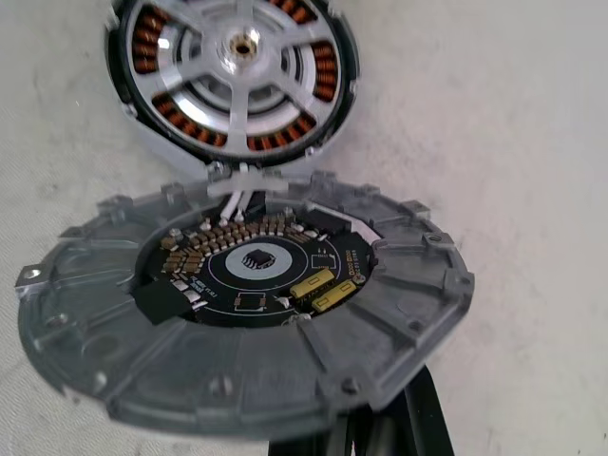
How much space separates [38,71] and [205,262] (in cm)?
12.6

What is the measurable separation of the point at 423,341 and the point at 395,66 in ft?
0.587

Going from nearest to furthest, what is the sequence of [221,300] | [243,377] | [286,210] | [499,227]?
[243,377] → [221,300] → [286,210] → [499,227]

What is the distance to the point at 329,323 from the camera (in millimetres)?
69

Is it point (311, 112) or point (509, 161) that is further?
point (509, 161)

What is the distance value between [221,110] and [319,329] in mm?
95

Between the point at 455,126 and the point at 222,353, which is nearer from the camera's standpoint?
the point at 222,353

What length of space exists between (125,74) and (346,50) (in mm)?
80

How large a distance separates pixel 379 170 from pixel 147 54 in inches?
4.61

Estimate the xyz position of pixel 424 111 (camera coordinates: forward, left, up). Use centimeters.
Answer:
(20.4, -6.8, 6.3)

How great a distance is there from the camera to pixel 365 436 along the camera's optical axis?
61mm

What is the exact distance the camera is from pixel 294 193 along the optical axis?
118mm

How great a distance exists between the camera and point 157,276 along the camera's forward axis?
0.086 metres

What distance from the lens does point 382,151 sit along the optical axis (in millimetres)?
194

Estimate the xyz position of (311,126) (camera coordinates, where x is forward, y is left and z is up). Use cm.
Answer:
(14.0, -0.4, 3.7)

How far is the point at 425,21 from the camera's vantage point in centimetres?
21.6

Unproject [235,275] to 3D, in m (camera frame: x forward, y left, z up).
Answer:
(0.089, 0.015, -0.012)

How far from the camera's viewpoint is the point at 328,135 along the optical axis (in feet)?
0.468

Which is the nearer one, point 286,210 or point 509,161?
point 286,210

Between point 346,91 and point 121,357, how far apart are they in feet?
0.406

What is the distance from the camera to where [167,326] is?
0.066 m

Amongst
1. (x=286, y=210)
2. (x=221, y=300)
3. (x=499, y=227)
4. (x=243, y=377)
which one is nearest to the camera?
(x=243, y=377)

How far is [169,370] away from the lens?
5.8 cm
